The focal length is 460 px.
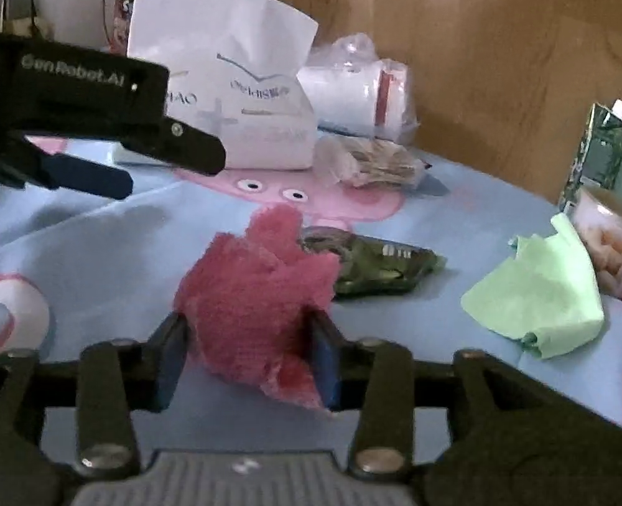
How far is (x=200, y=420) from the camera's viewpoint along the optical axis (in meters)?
0.155

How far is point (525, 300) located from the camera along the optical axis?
0.243 m

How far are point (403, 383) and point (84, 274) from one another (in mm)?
179

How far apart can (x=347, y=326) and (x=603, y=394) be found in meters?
0.136

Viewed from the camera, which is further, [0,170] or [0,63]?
[0,170]

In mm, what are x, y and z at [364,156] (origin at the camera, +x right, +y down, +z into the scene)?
(43, -76, 363)

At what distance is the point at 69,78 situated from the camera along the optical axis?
122 millimetres

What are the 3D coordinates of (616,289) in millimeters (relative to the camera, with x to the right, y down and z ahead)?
(223, 31, 283)

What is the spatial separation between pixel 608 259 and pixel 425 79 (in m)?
0.332

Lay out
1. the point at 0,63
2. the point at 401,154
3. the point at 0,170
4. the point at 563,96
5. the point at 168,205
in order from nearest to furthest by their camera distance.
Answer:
the point at 0,63 < the point at 0,170 < the point at 168,205 < the point at 401,154 < the point at 563,96

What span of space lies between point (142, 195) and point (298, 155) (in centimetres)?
12.8

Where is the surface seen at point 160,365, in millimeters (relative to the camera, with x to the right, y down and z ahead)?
(-32, 25, 96)

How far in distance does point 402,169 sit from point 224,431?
0.886ft

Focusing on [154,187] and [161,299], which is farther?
[154,187]

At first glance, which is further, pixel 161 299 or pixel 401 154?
pixel 401 154

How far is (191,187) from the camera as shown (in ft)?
1.001

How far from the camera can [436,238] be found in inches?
12.18

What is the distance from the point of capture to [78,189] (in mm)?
235

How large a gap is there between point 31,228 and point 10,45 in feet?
0.473

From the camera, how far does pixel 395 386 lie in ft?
0.267

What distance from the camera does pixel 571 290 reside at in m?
0.261

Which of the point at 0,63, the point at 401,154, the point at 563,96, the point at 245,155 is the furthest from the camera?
the point at 563,96

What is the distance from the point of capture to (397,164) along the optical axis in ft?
1.200
